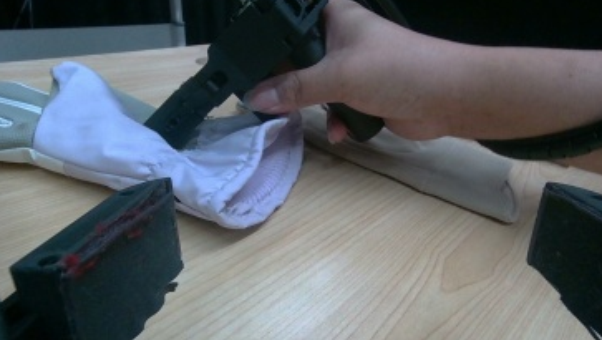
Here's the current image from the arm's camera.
<question>Please tell me the depth of the glove located at (126, 145) as seen from the camera. Tell me briefly.</question>
<answer>About 20.2 centimeters from the camera.</answer>
<question>Please tell me the depth of point (563, 130) as seen from the camera. Tell me briefly.</question>
<answer>About 19.2 centimeters from the camera.</answer>
<question>Please tell me the depth of point (334, 173) as seen from the camera. Tell me briefly.</question>
<answer>About 25.9 centimeters from the camera.</answer>
<question>Please tell me the depth of point (224, 63) as seen from the camera. Tell me briefly.</question>
<answer>About 19.4 centimeters from the camera.</answer>
<question>Please tell me the depth of point (163, 65) as seen from the camera. Tell me briefly.</question>
<answer>About 44.5 centimeters from the camera.</answer>
<question>Please tell me the depth of point (398, 92) as seen from the camera. Tell me briefly.</question>
<answer>About 20.2 centimeters from the camera.</answer>
